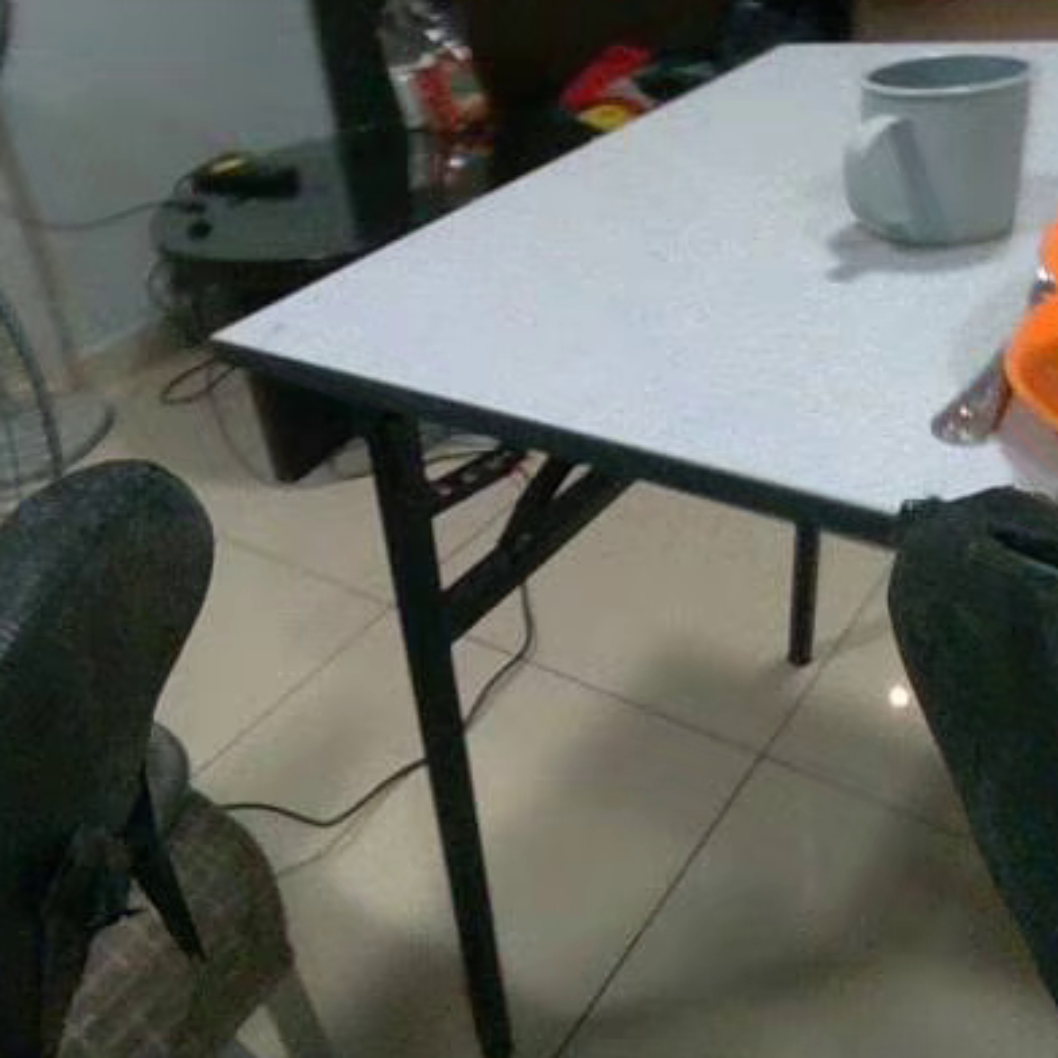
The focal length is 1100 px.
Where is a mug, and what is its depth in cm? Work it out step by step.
Location: (932, 152)
Edges: (848, 149), (1021, 149)
Span in the image = 1021 - 848 = 173 px
Actual span ≈ 7.9 cm
Distance from the camera = focal length * actual span / span in the image = 1100 * 7.9 / 173 = 50.2 cm
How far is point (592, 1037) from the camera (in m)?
0.883
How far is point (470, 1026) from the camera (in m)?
0.900
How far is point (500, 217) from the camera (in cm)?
69.1
